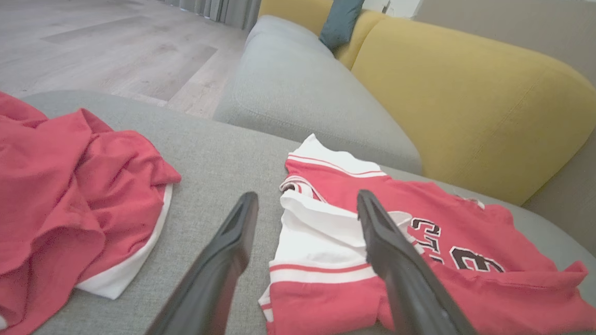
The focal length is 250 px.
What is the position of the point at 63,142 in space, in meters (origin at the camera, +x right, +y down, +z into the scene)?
(-0.161, -0.018, 0.174)

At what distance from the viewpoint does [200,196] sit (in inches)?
9.48

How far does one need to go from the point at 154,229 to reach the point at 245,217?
0.434 ft

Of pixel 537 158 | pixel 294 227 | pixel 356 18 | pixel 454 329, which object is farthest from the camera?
pixel 356 18

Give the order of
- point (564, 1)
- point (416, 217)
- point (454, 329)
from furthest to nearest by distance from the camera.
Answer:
point (564, 1) > point (416, 217) > point (454, 329)

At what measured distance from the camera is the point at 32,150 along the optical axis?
0.522 feet

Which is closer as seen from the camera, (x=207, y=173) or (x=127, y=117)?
(x=207, y=173)

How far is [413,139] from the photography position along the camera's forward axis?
806mm

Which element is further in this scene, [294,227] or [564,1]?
[564,1]

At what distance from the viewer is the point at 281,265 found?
0.184m

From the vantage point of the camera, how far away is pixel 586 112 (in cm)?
54.4

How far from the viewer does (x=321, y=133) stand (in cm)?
59.0

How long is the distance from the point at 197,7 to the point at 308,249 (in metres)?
3.692

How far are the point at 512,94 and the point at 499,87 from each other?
36 mm

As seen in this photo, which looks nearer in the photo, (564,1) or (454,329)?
(454,329)

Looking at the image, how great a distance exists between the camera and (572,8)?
72.1 centimetres

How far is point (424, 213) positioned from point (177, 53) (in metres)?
1.870

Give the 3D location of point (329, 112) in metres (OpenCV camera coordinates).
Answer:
(0.080, -0.138, 0.642)

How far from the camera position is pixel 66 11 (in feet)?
5.502

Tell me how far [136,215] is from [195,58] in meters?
1.840

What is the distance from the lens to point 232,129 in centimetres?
39.0

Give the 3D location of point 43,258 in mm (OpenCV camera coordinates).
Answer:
(-148, 53, 143)

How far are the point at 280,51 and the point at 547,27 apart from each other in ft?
3.040
